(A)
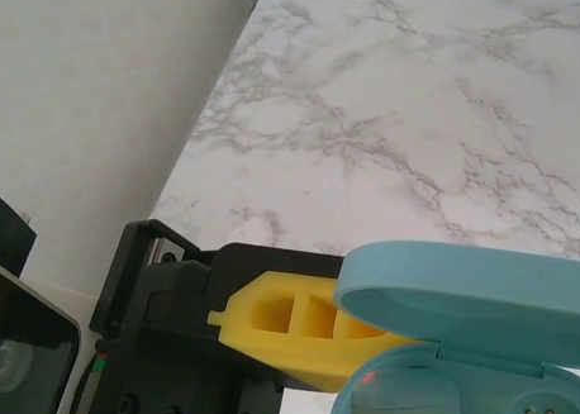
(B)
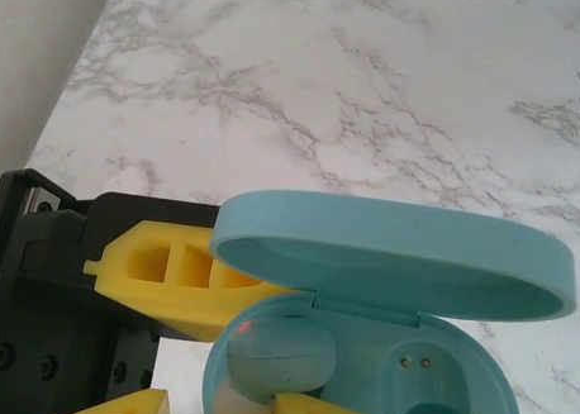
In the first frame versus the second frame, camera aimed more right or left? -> left
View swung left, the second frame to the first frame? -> yes
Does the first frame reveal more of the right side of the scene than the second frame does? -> no
